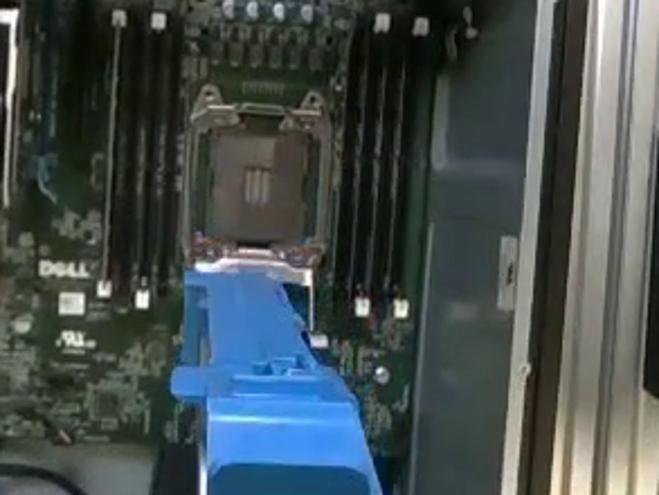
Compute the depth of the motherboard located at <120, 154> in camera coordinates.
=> The camera is 45.9 centimetres from the motherboard located at <120, 154>.
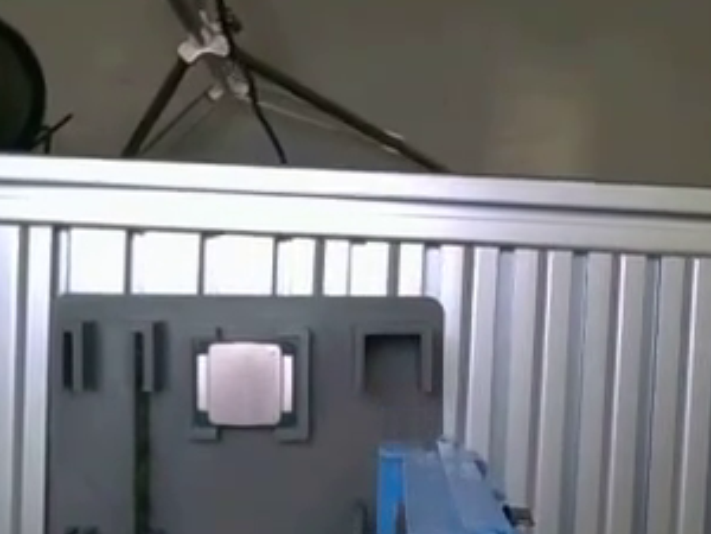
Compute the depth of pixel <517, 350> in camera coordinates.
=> The camera is 50.9 centimetres from pixel <517, 350>.
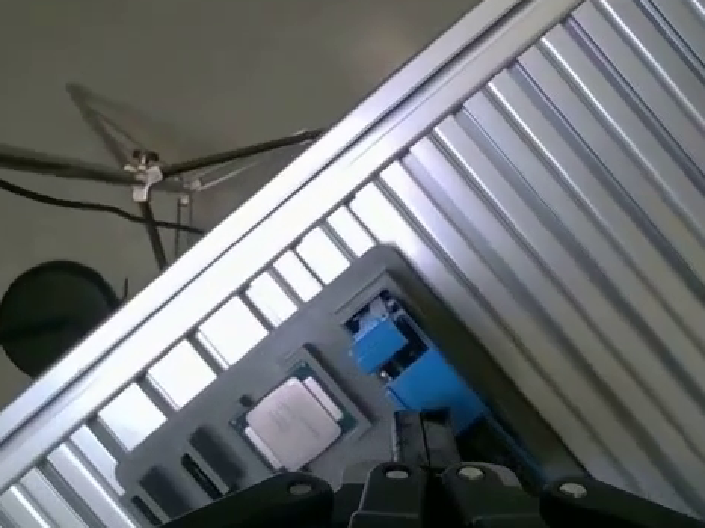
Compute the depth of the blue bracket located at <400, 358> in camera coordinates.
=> The camera is 19.4 centimetres from the blue bracket located at <400, 358>.
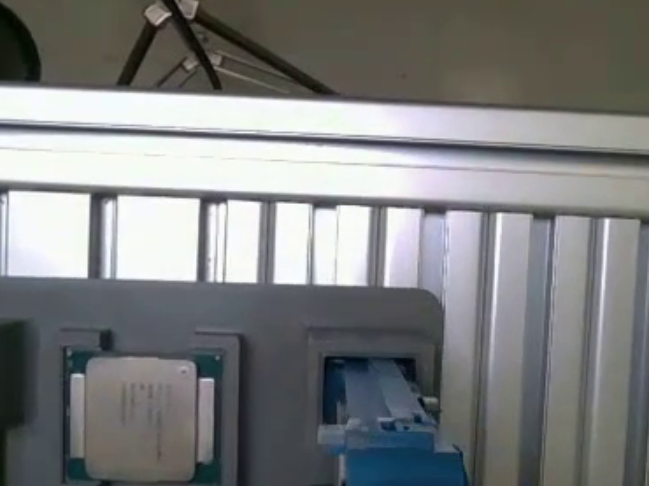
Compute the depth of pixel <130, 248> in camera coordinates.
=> The camera is 25.5 centimetres from pixel <130, 248>.
